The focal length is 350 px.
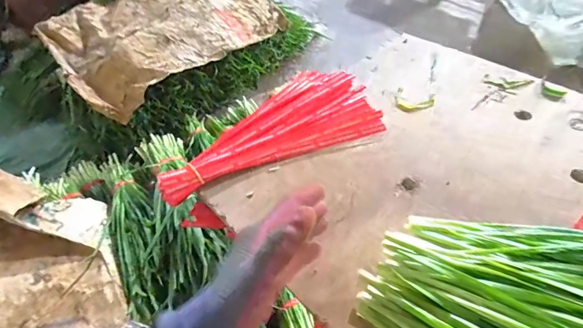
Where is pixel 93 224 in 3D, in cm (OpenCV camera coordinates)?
(-42.6, 13.1, 73.6)

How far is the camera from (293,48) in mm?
1238

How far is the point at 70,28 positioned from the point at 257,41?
0.60 m

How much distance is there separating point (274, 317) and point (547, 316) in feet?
1.66

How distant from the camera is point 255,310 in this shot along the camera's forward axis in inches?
10.38

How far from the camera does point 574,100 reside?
0.52 metres

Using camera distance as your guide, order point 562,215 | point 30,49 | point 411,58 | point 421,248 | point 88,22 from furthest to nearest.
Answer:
point 30,49
point 88,22
point 411,58
point 562,215
point 421,248

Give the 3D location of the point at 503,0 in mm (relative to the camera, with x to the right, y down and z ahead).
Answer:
(803, -620, 1338)

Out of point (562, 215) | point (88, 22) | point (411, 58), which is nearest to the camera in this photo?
point (562, 215)

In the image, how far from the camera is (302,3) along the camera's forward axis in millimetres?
1609

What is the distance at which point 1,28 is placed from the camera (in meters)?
1.51

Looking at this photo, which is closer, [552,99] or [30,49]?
[552,99]

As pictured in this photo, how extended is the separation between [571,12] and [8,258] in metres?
1.67

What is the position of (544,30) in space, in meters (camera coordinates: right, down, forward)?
(0.846, -0.445, 1.179)

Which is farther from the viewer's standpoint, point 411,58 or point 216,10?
point 216,10

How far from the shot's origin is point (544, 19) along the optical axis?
1.20 m

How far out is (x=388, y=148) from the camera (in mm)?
495

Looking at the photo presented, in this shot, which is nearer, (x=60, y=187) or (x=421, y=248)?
(x=421, y=248)

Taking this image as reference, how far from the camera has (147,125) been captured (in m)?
0.99

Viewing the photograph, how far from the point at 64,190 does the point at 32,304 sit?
1.329 feet

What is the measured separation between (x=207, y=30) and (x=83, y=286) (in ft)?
2.57

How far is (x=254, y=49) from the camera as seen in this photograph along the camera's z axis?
112.4 centimetres

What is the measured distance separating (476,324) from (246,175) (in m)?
0.32
